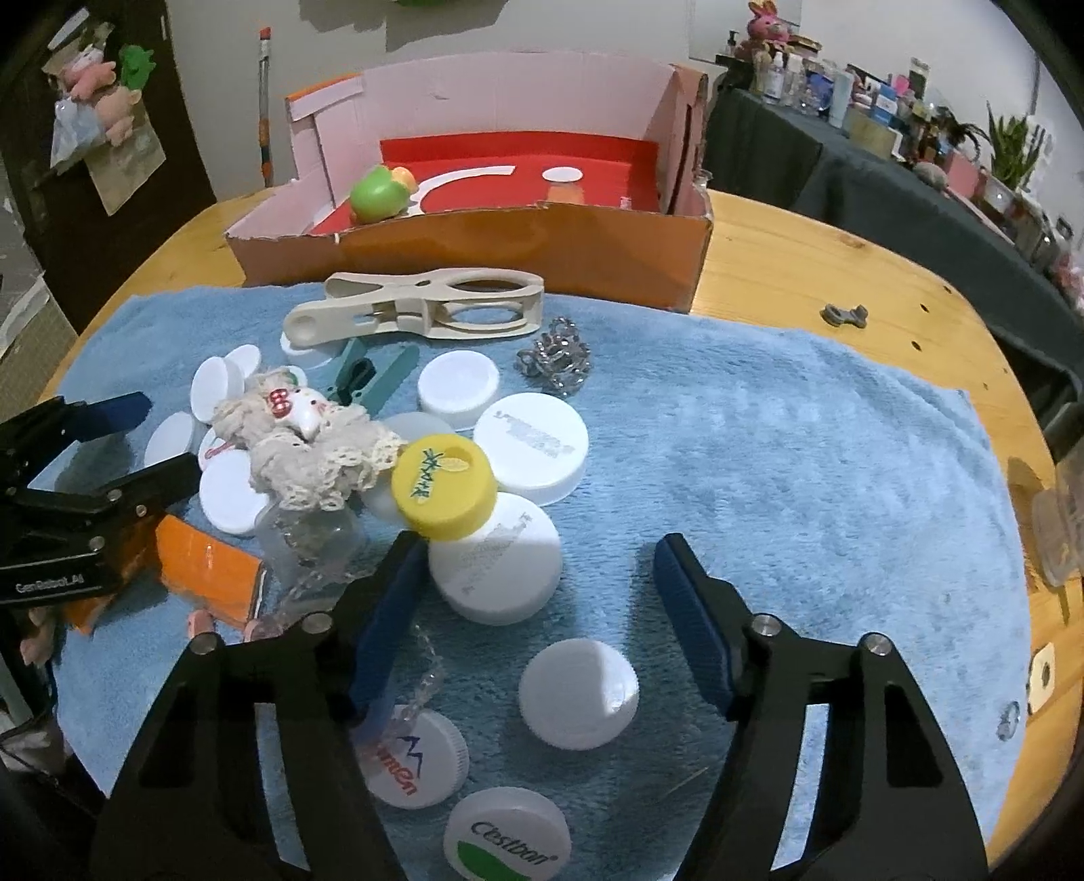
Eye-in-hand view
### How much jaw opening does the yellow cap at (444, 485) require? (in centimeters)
about 2.8 cm

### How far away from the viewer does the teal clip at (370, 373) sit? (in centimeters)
about 15.5 cm

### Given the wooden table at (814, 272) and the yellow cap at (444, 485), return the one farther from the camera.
the wooden table

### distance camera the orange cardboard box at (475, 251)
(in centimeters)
about 17.7 cm

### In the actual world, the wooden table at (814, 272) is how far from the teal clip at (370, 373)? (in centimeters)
about 29.2 cm

